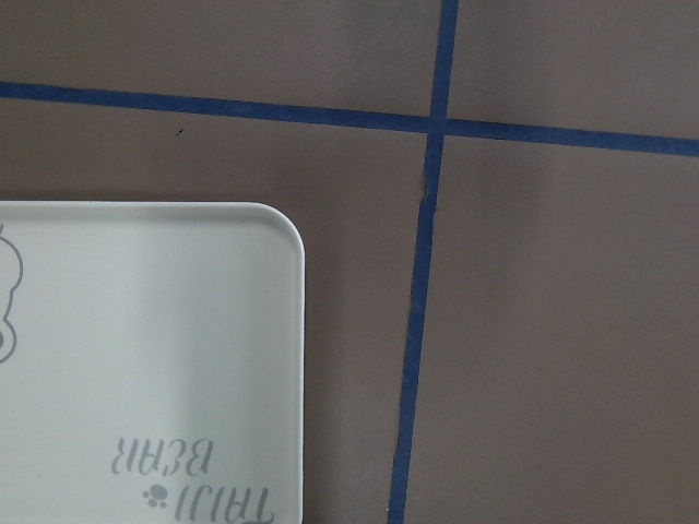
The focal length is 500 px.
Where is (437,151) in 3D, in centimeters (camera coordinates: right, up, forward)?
(5.3, 6.7, 31.0)

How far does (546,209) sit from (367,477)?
202 mm

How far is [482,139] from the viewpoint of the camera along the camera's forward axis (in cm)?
31.0

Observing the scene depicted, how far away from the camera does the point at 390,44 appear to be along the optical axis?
0.31 metres

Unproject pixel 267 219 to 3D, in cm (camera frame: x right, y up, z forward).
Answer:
(-5.2, 2.5, 31.2)

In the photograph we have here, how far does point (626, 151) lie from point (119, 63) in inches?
12.52

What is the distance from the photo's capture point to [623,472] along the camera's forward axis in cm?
31.4

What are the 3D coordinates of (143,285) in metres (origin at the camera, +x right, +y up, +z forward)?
(-0.131, -0.016, 0.319)

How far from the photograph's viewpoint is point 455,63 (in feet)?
1.01

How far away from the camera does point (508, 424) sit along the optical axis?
1.035 feet

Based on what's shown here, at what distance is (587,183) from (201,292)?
9.74 inches

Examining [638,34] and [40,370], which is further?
[40,370]

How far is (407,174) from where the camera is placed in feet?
1.02

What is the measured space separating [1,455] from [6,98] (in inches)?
9.08

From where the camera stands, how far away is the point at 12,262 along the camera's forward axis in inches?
12.68

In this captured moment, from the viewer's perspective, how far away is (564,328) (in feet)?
1.02

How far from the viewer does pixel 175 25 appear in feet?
1.03

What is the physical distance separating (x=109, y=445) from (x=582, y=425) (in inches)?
11.80

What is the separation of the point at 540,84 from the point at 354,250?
0.15m
